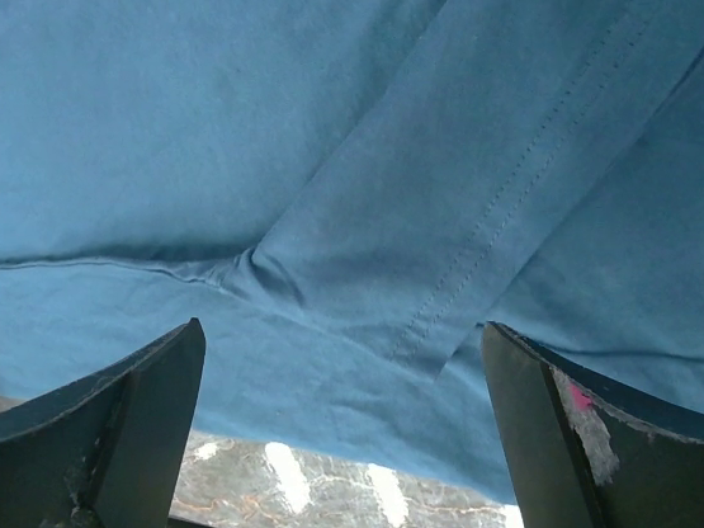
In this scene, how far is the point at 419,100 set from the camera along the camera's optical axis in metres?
0.156

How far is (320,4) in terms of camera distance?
0.156 m

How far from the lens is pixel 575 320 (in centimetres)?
16.4

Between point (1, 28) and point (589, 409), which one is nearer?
point (589, 409)

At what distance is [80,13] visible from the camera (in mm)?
198

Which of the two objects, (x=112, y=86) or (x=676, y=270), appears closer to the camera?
(x=676, y=270)

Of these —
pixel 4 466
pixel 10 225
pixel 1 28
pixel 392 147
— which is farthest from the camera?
pixel 10 225

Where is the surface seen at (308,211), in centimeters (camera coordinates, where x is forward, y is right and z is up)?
(18.5, -1.6, 2.0)

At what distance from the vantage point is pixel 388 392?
0.720 feet

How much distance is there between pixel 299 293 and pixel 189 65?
0.095m

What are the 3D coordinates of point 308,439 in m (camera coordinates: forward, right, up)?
(0.257, -0.022, -0.091)

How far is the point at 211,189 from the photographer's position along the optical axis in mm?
210

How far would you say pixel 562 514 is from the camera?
3.77 inches

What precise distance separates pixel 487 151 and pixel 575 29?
3.9 centimetres

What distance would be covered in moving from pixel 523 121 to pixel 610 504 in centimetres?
10.5

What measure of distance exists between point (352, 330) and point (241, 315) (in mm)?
67

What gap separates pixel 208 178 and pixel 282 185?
3.6 cm

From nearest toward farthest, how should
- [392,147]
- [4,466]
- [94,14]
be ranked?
[4,466]
[392,147]
[94,14]

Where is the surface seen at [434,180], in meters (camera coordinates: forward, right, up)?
(0.165, 0.027, 0.028)

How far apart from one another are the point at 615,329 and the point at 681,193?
0.047 m

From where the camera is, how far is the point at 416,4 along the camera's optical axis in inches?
5.70

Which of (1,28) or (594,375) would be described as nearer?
(594,375)

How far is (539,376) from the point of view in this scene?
10.6cm
